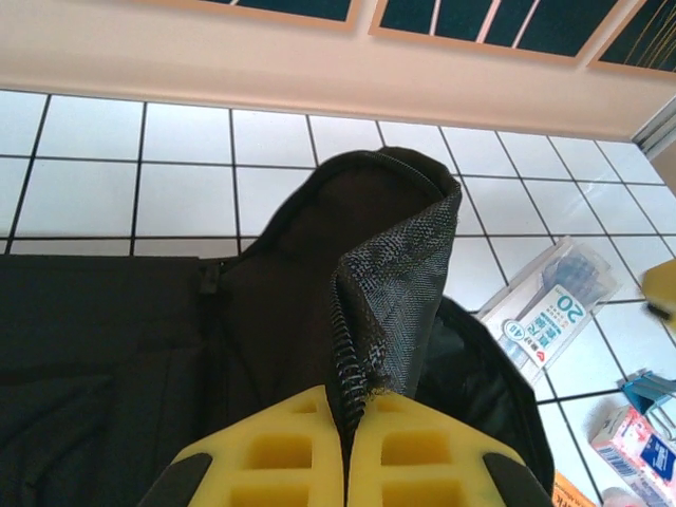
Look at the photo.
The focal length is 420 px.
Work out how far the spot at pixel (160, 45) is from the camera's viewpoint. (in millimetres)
477
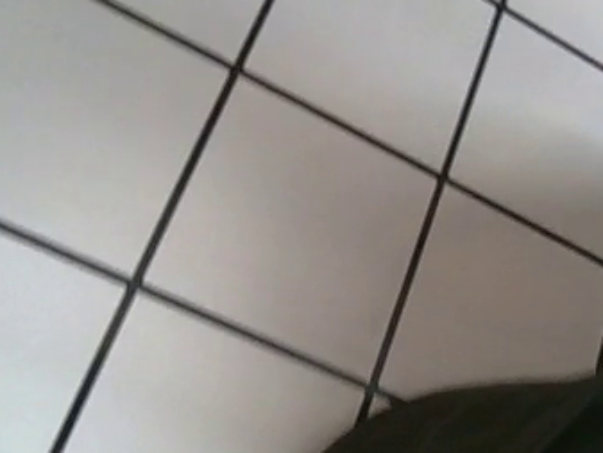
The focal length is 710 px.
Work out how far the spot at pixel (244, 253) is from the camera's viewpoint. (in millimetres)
280
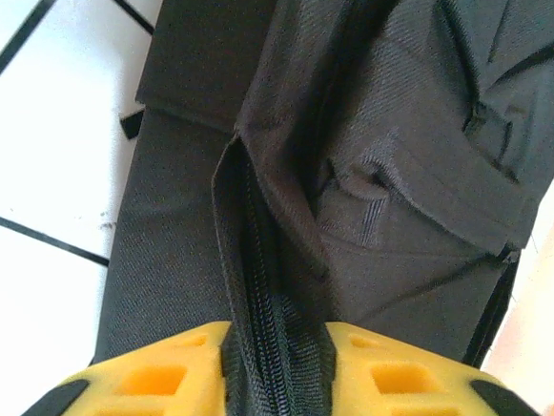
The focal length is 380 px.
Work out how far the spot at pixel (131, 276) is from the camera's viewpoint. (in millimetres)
172
